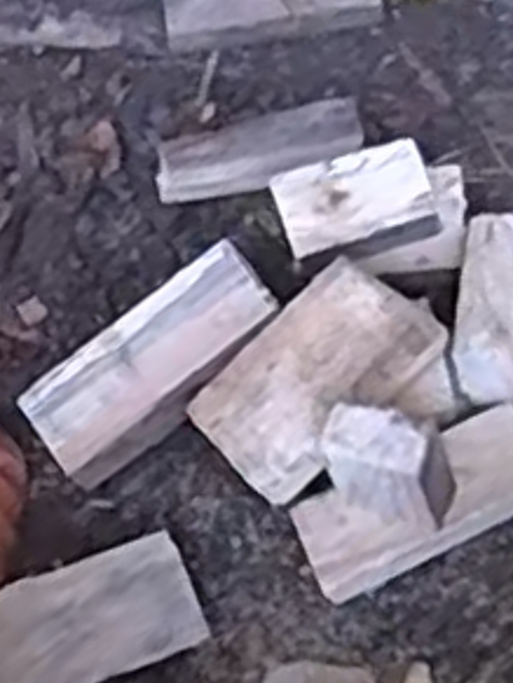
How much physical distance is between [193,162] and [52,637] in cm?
21.8

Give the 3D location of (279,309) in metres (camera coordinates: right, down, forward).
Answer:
(0.010, -0.013, 0.578)

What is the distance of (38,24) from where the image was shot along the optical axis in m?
0.694

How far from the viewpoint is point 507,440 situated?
1.904 ft

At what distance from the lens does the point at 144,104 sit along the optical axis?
0.675 meters

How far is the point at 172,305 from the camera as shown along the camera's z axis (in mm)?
601

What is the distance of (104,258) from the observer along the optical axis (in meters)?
0.649

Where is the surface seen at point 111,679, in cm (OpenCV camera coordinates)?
(-5.9, 13.7, 54.9)

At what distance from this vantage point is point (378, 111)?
66.7 cm

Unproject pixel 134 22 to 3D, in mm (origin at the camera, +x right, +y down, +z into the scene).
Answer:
(-61, -162, 696)

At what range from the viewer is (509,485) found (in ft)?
1.867

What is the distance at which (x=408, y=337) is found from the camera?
558 mm

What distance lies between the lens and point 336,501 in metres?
0.578

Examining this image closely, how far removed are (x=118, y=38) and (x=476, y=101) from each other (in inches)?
7.18
